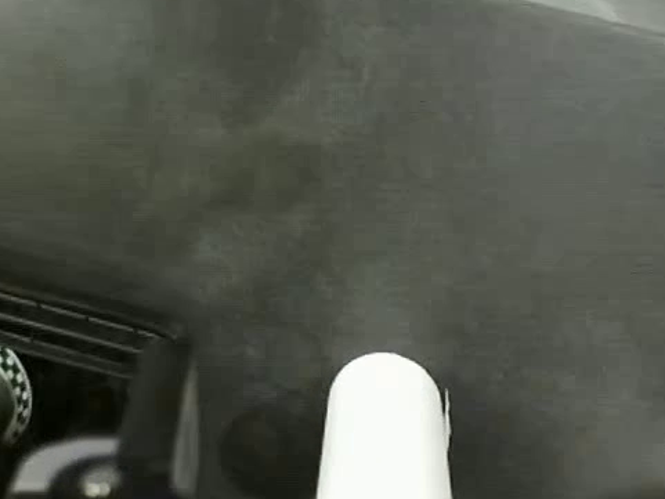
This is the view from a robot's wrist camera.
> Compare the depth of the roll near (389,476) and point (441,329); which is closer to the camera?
Should be the roll near (389,476).
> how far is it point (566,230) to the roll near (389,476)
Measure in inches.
Straight line: 7.0 inches.
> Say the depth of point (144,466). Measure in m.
I'd say 0.119 meters.
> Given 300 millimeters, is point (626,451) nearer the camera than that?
No.
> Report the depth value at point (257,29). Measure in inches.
Somewhere near 20.7 inches.
